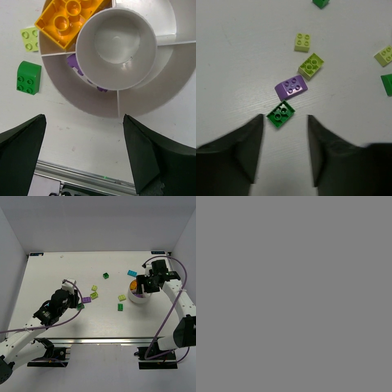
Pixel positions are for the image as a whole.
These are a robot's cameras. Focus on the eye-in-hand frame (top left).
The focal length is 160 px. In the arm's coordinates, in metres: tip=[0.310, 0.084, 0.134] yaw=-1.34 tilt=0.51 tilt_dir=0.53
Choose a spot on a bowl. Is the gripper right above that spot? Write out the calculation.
Bowl: pixel (189, 66)
Where the gripper would land: (92, 98)
Error right in the picture ≈ 0.093 m
Error up in the picture ≈ 0.046 m
Picture right, in the arm's axes = (cos(yaw), sin(yaw)) = (cos(-1.34), sin(-1.34)) = (0.229, -0.973)
Picture up, in the arm's axes = (-sin(yaw), cos(yaw)) = (0.973, 0.229)
Move = error right × picture right + error up × picture up = 0.093 × (0.229, -0.973) + 0.046 × (0.973, 0.229) = (0.066, -0.080) m
Target = tip + move = (0.310, 0.084) + (0.066, -0.080) = (0.376, 0.004) m
Length of the move = √(0.066² + (-0.080)²) = 0.104 m
Lined up (within 0.02 m)? 0.104 ≥ 0.02, so no
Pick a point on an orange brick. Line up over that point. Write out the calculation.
Orange brick: pixel (68, 16)
Where the gripper would land: (92, 98)
Error right in the picture ≈ -0.016 m
Error up in the picture ≈ 0.086 m
Picture right, in the arm's axes = (cos(yaw), sin(yaw)) = (cos(-1.34), sin(-1.34)) = (0.229, -0.973)
Picture up, in the arm's axes = (-sin(yaw), cos(yaw)) = (0.973, 0.229)
Move = error right × picture right + error up × picture up = -0.016 × (0.229, -0.973) + 0.086 × (0.973, 0.229) = (0.080, 0.035) m
Target = tip + move = (0.310, 0.084) + (0.080, 0.035) = (0.390, 0.119) m
Length of the move = √(0.080² + 0.035²) = 0.087 m
Lined up to begin with (within 0.02 m)? 0.087 ≥ 0.02, so no
